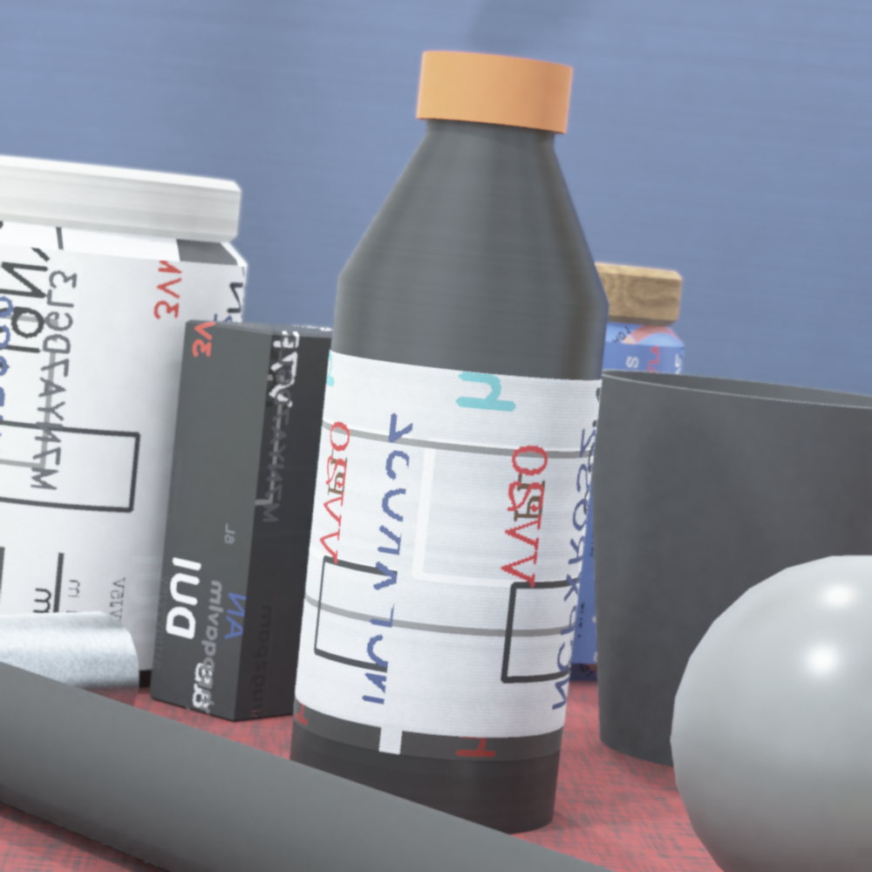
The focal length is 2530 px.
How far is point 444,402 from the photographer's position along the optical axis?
1.592 feet

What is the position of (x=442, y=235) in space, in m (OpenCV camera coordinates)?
(0.001, -0.039, 0.489)

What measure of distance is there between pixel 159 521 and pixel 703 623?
130 millimetres

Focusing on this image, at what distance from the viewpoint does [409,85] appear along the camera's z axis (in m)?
1.189

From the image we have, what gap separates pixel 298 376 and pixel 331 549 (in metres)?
0.089

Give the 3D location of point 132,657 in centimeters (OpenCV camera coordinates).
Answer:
(-6.5, 4.7, 54.1)

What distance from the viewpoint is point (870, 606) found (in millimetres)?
431

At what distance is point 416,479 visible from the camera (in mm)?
487

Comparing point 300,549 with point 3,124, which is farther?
point 3,124

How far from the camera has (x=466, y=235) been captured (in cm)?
48.8

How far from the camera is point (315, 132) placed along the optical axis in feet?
3.939

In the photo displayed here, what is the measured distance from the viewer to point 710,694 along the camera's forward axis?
17.24 inches

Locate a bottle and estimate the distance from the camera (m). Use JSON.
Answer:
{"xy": [457, 462], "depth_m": 0.486}

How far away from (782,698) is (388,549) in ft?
0.313

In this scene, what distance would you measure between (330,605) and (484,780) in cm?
4.6

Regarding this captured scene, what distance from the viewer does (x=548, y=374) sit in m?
0.490

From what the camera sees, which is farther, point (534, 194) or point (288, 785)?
point (534, 194)

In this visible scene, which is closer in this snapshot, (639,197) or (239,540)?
(239,540)
